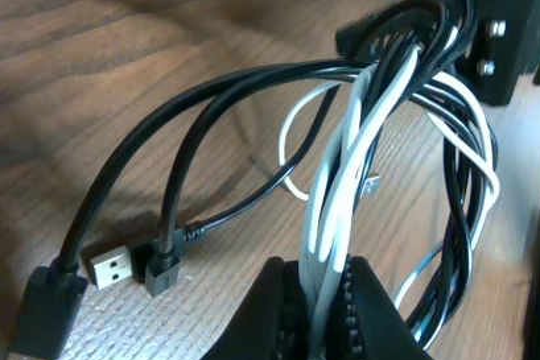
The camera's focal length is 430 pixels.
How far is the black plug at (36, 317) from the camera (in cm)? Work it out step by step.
Physical size ≈ 1.6 cm
Edge pixels: (18, 312), (70, 329)
Size in the image = sqrt((70 - 18)^2 + (329 - 312)^2) = 55 px
Depth = focal length * physical size / size in the image = 430 * 1.6 / 55 = 12.5 cm
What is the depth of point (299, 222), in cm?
22.9
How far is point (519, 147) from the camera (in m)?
0.496
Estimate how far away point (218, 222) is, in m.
0.190
